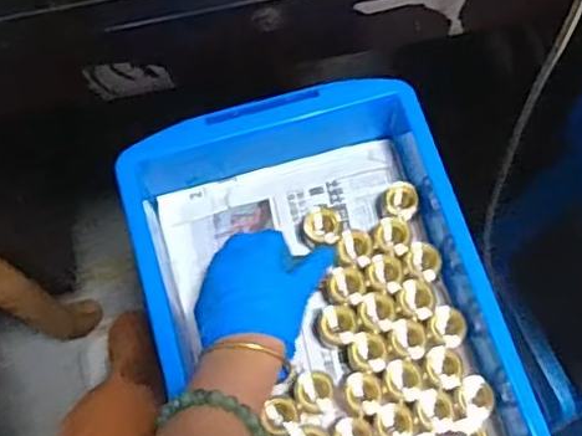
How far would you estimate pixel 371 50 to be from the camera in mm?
827

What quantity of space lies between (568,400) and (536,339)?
8.3 cm

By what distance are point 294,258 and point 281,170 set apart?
0.101 m

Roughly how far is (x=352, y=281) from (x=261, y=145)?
0.135 m

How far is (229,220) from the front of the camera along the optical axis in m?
0.628

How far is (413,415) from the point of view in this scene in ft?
1.761

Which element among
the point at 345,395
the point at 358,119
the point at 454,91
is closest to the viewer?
the point at 345,395

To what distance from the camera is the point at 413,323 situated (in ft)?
1.829

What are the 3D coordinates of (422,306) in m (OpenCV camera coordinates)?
(0.104, 0.070, 0.569)

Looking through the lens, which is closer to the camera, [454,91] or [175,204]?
[175,204]

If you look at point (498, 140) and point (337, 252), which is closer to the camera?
point (337, 252)

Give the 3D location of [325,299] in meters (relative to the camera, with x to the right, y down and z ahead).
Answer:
(0.029, 0.067, 0.596)

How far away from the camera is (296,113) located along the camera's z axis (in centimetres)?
60.5

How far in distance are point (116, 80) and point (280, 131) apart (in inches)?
5.39

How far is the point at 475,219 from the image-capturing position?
2.969 ft

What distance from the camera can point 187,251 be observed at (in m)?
0.615

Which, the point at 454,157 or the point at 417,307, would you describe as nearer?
the point at 417,307

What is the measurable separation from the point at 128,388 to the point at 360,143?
280 millimetres

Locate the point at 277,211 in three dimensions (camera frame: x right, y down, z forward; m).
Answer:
(-0.010, -0.005, 0.629)

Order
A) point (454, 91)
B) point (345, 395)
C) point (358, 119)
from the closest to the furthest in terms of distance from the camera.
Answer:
point (345, 395), point (358, 119), point (454, 91)

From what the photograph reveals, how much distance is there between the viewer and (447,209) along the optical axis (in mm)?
551

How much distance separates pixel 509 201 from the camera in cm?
89.1

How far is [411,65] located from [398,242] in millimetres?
322
